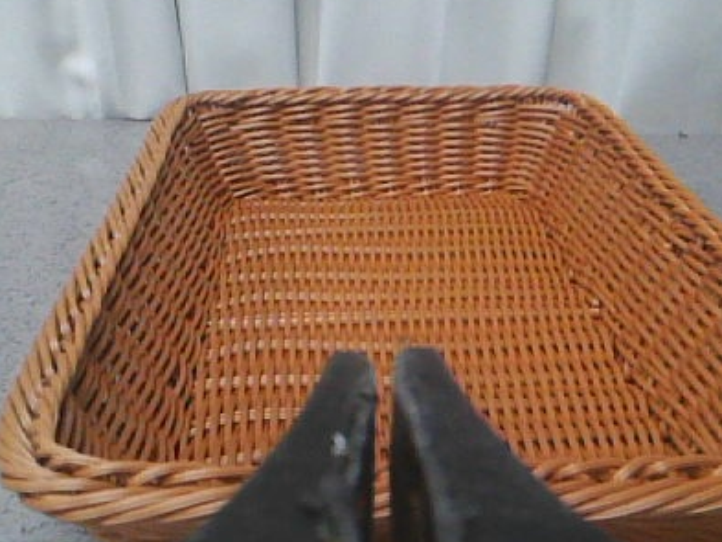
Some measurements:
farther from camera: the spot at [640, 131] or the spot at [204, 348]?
The spot at [640, 131]
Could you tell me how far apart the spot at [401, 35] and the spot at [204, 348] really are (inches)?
13.8 in
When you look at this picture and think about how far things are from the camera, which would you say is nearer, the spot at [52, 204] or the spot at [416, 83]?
The spot at [52, 204]
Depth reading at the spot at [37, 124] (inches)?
26.2 in
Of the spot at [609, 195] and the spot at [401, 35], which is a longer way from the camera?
The spot at [401, 35]
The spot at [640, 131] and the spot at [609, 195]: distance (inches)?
10.7 in
